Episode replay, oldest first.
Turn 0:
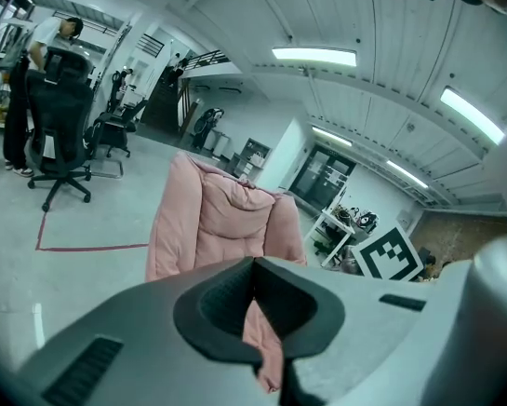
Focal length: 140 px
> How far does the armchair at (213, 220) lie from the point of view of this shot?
0.49 metres
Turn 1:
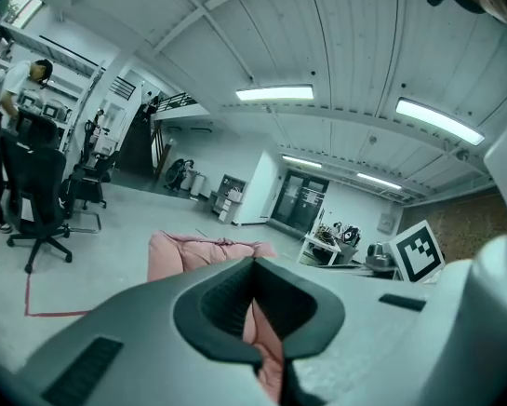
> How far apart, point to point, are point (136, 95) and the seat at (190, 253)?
4.91 metres
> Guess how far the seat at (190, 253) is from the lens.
0.48 metres
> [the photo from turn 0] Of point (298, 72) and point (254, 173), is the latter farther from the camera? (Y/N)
Y
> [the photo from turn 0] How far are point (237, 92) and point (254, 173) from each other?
3.07 metres
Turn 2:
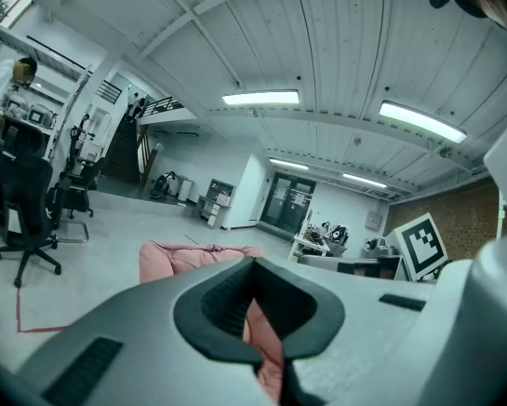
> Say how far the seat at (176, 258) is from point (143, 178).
4.75 metres
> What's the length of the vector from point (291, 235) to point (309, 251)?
2.42 metres
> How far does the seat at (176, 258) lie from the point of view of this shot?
0.47 metres
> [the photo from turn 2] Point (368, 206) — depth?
4.49 metres
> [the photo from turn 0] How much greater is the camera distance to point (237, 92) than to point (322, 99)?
1.45 metres
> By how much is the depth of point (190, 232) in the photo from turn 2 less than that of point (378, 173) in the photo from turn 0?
0.88 metres
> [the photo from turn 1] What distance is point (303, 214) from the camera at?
5.02 metres
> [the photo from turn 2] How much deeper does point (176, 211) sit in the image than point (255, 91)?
1.90 metres
